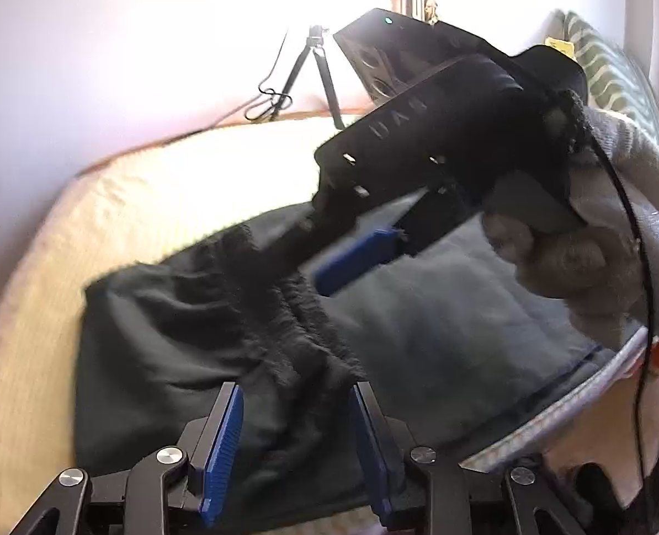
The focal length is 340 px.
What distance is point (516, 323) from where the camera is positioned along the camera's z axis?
7.29 inches

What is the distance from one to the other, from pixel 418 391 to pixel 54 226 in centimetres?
43.0

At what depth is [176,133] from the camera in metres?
0.561

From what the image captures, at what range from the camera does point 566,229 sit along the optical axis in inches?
4.55

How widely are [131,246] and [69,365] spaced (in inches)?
5.08

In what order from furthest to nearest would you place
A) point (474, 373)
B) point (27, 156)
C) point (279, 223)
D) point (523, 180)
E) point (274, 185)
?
point (27, 156) → point (274, 185) → point (279, 223) → point (474, 373) → point (523, 180)

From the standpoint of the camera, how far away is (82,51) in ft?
1.270

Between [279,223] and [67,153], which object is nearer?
[279,223]

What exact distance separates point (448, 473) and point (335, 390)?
0.307ft

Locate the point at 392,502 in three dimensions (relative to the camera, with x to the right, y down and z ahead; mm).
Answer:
(15, 51, 60)

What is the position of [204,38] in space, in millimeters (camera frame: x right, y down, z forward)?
(-205, -411, 471)

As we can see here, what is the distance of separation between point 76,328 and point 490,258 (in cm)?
31.0

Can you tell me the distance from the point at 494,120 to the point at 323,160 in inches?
2.51

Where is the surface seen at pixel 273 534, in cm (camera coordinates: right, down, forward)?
(-2.2, 11.3, 11.1)

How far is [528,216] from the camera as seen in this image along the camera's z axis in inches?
4.88

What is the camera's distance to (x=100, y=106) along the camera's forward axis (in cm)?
46.6

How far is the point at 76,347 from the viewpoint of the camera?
185 mm

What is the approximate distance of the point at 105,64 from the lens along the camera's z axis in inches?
16.73

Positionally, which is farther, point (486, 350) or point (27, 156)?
point (27, 156)

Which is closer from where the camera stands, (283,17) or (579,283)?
(579,283)

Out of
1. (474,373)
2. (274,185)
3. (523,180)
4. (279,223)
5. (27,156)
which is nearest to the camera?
(523,180)

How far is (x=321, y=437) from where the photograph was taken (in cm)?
14.1

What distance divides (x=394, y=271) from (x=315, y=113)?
485 millimetres
